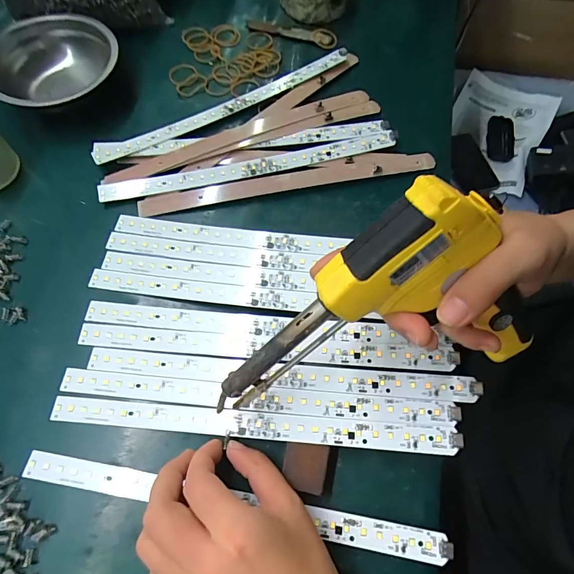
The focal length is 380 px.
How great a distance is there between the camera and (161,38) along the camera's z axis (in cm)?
46.2

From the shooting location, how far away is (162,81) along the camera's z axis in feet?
1.435

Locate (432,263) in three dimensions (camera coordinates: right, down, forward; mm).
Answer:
(72, -11, 185)

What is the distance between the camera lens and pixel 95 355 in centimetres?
30.0

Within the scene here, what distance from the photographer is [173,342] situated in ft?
0.980

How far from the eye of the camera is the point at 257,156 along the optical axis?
0.373 metres

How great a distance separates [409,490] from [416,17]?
0.574m

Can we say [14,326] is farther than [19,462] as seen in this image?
Yes

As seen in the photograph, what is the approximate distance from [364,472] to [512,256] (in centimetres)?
17.7

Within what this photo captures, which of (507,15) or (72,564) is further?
(507,15)

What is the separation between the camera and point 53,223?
1.157ft

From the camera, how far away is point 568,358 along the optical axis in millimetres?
259

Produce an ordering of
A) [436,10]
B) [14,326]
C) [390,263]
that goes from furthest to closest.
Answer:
1. [436,10]
2. [14,326]
3. [390,263]

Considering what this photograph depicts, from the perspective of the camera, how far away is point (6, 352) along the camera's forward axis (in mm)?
301

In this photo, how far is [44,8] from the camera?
429mm

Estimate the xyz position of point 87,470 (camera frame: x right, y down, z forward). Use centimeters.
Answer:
(-13.9, 12.8, 26.8)

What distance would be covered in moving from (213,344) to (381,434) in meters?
0.138

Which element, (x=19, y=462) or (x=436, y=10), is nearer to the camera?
(x=19, y=462)

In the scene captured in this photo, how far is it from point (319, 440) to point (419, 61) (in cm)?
50.3

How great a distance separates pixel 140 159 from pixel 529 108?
0.914 metres

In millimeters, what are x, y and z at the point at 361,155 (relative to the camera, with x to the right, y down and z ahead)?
(73, -129, 369)

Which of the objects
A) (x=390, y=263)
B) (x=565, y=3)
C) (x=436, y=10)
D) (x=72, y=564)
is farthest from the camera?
(x=565, y=3)

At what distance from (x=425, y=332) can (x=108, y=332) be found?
9.49 inches
